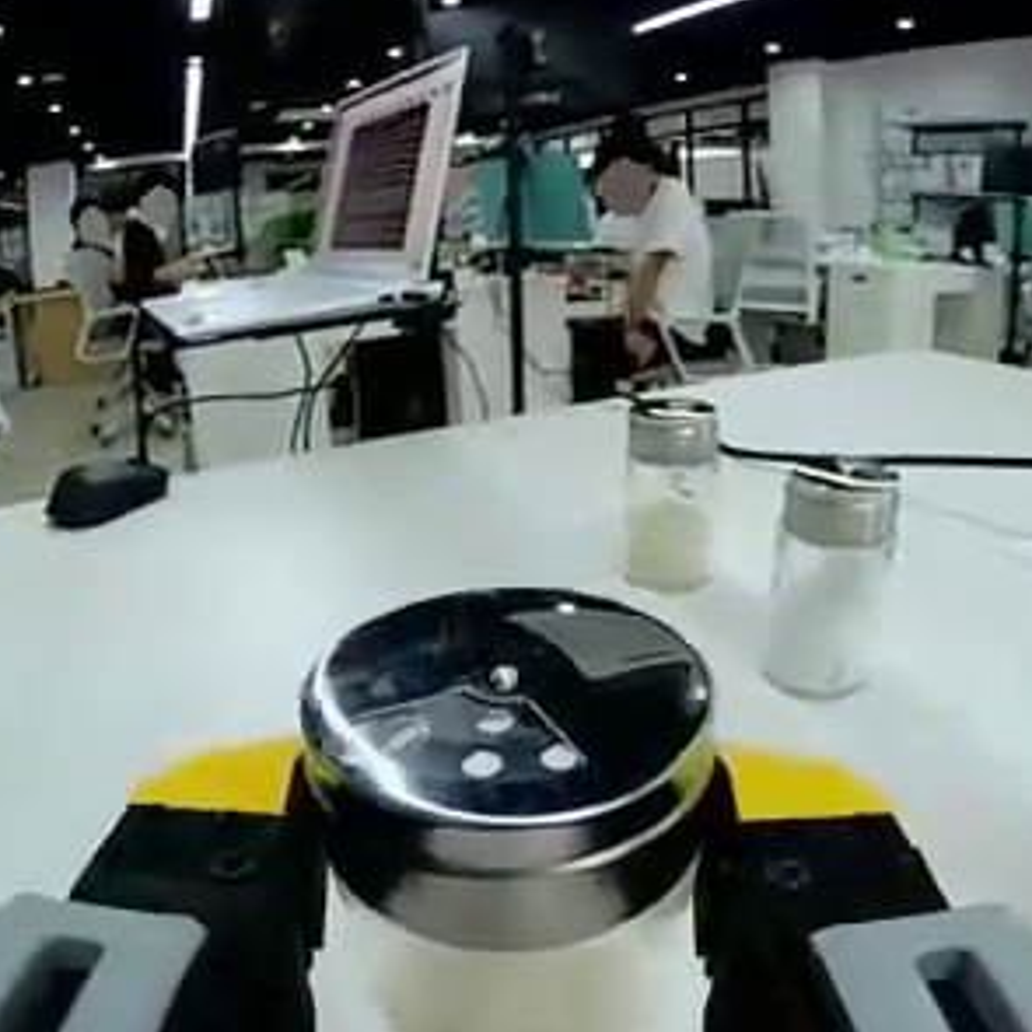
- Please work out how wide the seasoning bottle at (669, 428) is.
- ~4cm
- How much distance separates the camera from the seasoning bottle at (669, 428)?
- ~33cm
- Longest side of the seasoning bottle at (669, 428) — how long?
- ~9cm
